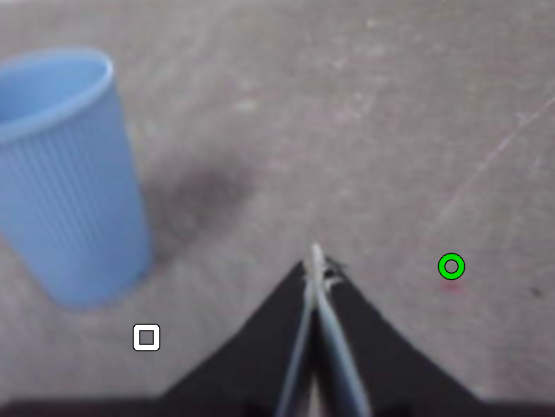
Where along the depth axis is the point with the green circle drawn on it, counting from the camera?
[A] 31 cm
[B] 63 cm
A
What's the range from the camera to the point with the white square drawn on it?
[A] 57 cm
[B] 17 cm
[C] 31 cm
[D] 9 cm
C
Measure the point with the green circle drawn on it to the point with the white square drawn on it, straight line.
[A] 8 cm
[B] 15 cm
B
